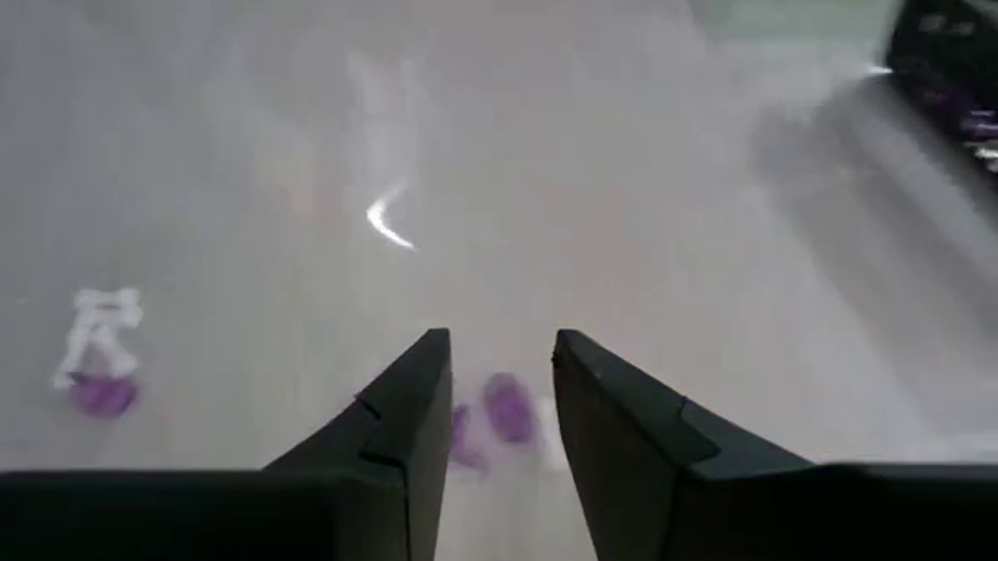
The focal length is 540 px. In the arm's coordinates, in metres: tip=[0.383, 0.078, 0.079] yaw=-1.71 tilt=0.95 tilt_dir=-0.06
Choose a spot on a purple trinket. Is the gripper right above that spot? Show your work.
Purple trinket: at (500, 409)
Spot straight below the gripper: (520, 460)
Offset right in the image ≈ -0.005 m
Offset up in the image ≈ 0.017 m
Image right, in the arm's axes = (cos(yaw), sin(yaw)) = (cos(-1.71), sin(-1.71)) = (-0.139, -0.990)
Image up, in the arm's axes = (-sin(yaw), cos(yaw)) = (0.990, -0.139)
Move = offset right * image right + offset up * image up = -0.005 * (-0.139, -0.990) + 0.017 * (0.990, -0.139) = (0.018, 0.003) m
Goal = tip + move = (0.383, 0.078) + (0.018, 0.003) = (0.401, 0.081) m
Length of the move = sqrt(0.018^2 + 0.003^2) = 0.018 m
Lined up (within 0.02 m)? 0.018 < 0.02, so yes
